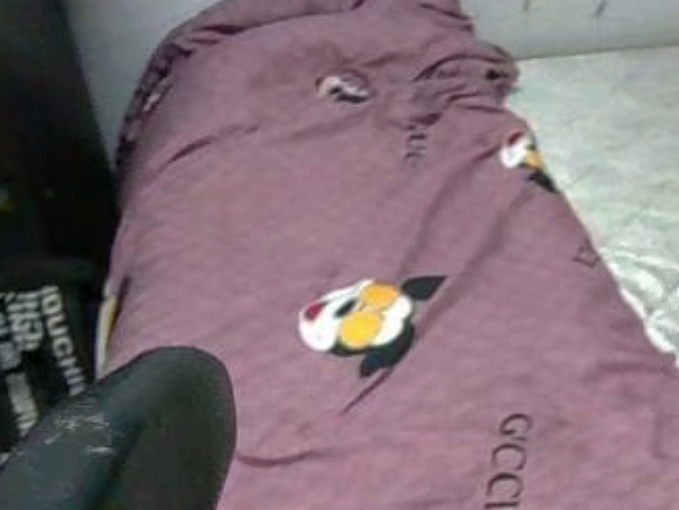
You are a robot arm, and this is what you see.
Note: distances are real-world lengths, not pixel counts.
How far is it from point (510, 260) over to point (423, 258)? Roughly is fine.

8 cm

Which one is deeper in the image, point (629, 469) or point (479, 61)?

point (479, 61)

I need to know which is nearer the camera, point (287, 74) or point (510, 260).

point (510, 260)

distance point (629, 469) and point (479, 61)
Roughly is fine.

73 cm

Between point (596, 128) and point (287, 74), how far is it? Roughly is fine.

39 cm

